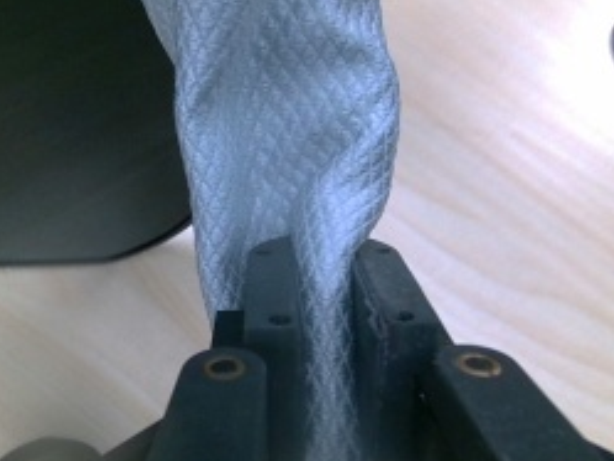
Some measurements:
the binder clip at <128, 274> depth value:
binder clip not found
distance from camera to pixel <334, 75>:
0.096 meters
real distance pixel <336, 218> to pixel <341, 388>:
0.028 meters
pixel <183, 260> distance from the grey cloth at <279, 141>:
0.128 meters
